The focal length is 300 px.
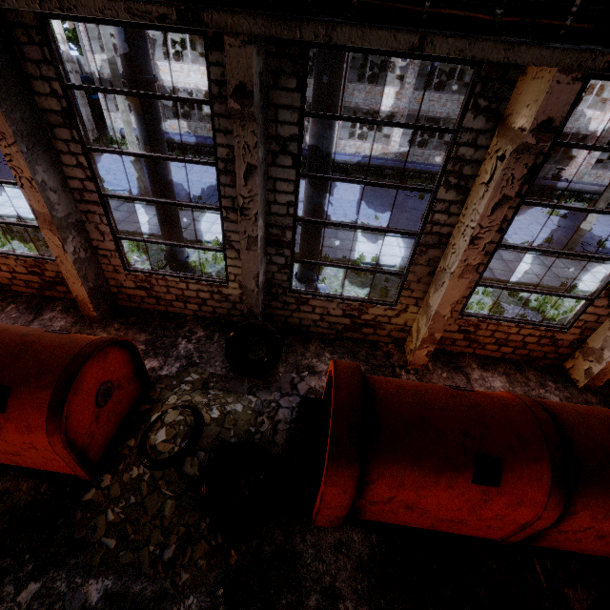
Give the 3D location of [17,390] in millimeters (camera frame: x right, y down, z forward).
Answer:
(-4428, 1314, 4699)

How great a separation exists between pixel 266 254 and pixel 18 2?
534 cm

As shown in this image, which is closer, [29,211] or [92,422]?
[92,422]

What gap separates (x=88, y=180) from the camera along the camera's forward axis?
6773 mm

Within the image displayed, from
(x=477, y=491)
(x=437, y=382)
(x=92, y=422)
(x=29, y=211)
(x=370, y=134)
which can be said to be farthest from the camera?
(x=370, y=134)

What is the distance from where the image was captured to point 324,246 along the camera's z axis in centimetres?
1398

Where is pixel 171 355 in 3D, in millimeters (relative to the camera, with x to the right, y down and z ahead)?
(-3488, 1304, 7945)

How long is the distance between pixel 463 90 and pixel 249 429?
117 feet

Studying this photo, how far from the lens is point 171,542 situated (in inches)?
196

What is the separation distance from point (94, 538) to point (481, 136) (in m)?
9.48

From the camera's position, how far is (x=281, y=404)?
6.91 meters

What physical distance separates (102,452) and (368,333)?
22.0 feet

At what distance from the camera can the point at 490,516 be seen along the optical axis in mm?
4719

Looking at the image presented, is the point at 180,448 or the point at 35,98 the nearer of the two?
the point at 180,448

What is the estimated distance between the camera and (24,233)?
12.6 m

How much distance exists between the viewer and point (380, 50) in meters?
4.89

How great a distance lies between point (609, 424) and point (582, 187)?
24.3 meters

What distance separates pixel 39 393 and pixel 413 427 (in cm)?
575

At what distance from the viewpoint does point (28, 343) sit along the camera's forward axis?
5164mm

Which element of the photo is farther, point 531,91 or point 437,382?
point 437,382

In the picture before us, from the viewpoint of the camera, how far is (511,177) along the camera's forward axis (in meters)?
5.11

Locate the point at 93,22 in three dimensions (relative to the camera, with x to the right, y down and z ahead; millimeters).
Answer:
(-3504, -4691, 5062)

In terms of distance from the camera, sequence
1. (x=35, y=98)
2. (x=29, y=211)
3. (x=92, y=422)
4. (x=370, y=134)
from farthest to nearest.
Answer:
(x=370, y=134)
(x=29, y=211)
(x=35, y=98)
(x=92, y=422)
